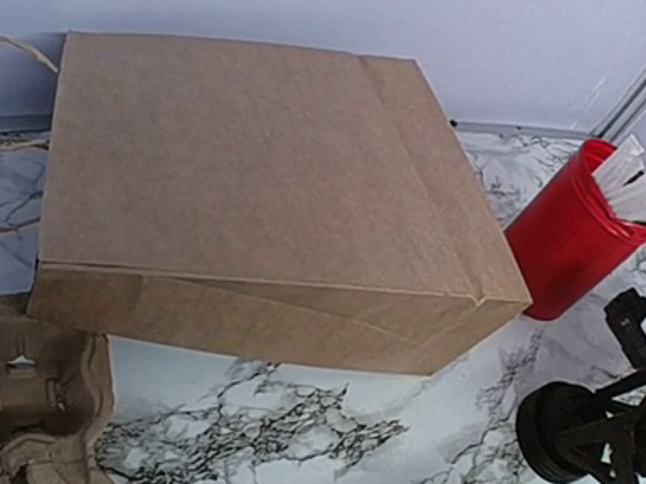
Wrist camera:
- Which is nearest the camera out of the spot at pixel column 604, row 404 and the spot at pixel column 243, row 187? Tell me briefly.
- It's the spot at pixel column 243, row 187.
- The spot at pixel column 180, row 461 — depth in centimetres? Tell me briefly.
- The camera is 33.9 centimeters from the spot at pixel column 180, row 461.
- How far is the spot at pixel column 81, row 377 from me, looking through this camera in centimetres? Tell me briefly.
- It's about 31.0 centimeters away.
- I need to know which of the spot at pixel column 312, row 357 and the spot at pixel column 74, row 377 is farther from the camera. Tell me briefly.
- The spot at pixel column 312, row 357 is further away.
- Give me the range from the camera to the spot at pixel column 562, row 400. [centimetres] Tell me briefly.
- That's 44.8 centimeters.
